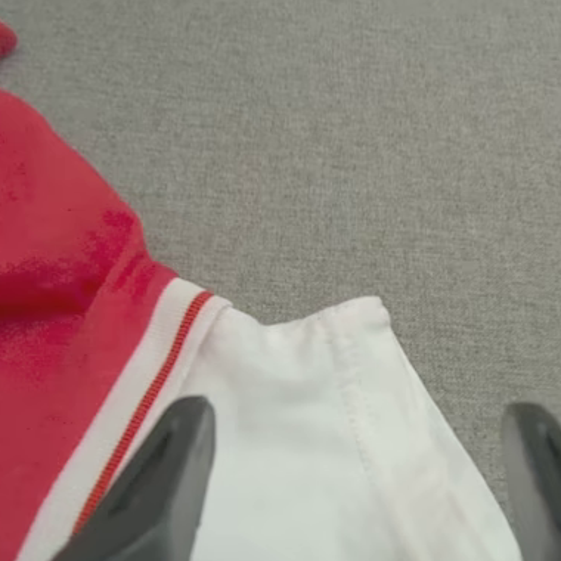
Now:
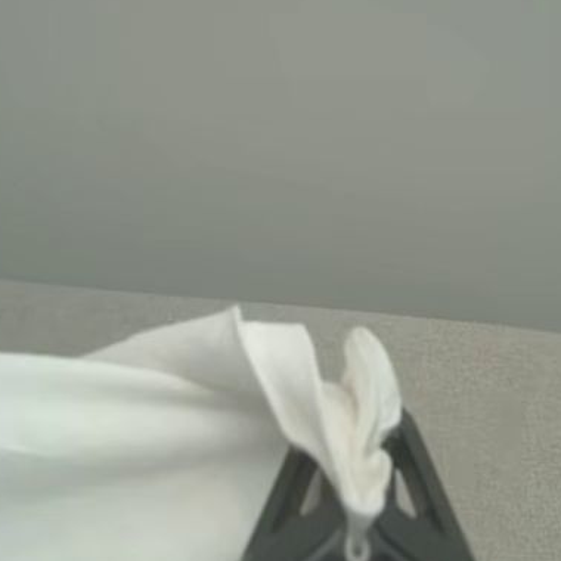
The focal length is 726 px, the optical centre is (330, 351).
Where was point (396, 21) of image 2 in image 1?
out of view
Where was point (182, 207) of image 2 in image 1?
out of view
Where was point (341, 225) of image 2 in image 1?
out of view
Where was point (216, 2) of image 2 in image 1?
out of view
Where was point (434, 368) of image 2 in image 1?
out of view
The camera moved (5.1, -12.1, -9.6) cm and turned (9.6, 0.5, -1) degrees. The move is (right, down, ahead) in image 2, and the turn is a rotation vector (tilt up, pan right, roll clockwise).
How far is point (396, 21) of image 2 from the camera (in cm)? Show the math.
In image 1: out of view, so can't triangulate
Estimated depth: about 53.8 cm
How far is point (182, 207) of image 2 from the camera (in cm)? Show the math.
In image 1: out of view, so can't triangulate
Estimated depth: about 66.8 cm
